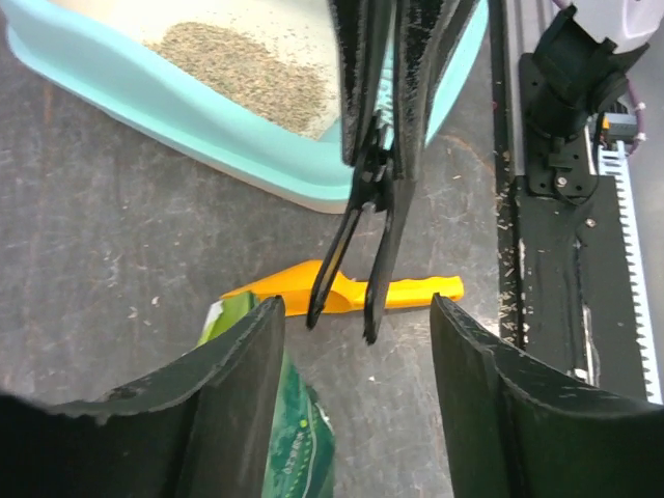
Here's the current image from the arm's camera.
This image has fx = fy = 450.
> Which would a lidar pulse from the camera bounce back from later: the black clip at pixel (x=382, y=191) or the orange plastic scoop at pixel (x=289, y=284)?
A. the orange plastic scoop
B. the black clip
A.
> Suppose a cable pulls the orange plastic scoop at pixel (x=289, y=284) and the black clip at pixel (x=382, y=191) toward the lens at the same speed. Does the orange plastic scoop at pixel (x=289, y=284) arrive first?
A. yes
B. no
B.
